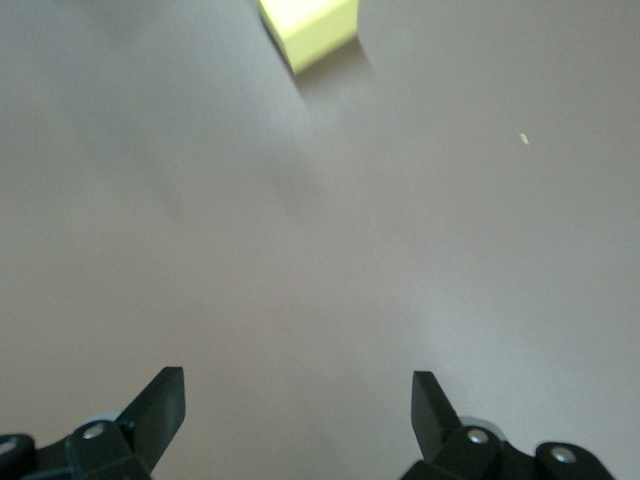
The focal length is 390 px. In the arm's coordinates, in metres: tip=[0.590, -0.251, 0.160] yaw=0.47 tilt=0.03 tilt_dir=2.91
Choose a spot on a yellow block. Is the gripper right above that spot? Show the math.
Yellow block: pixel (307, 29)
Spot straight below the gripper: (316, 304)
Offset right in the picture ≈ 0.000 m
Offset up in the picture ≈ 0.201 m
Picture right, in the arm's axes = (cos(yaw), sin(yaw)) = (cos(0.47), sin(0.47)) = (0.892, 0.453)
Picture up, in the arm's axes = (-sin(yaw), cos(yaw)) = (-0.453, 0.892)
Move = offset right * picture right + offset up * picture up = 0.000 * (0.892, 0.453) + 0.201 * (-0.453, 0.892) = (-0.091, 0.179) m
Target = tip + move = (0.590, -0.251) + (-0.091, 0.179) = (0.499, -0.072) m
Distance to move = sqrt((-0.091)^2 + 0.179^2) = 0.201 m
Lined up (within 0.02 m)? 0.201 >= 0.02, so no
